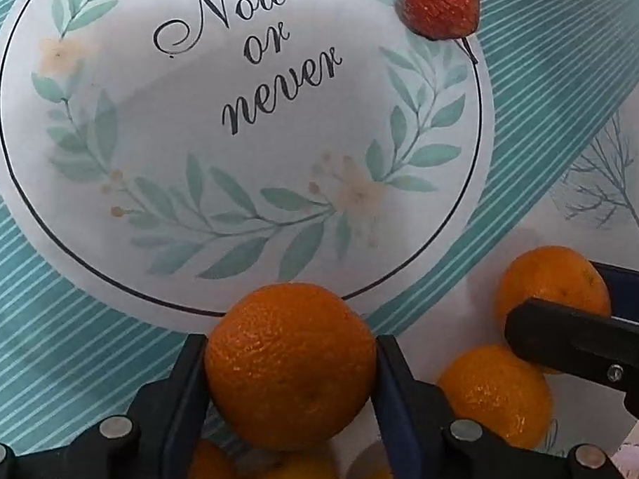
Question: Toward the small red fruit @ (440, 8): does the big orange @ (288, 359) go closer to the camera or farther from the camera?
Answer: Farther

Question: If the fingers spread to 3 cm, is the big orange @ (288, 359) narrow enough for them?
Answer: No

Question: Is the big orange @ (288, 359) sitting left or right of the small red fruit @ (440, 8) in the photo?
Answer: Left

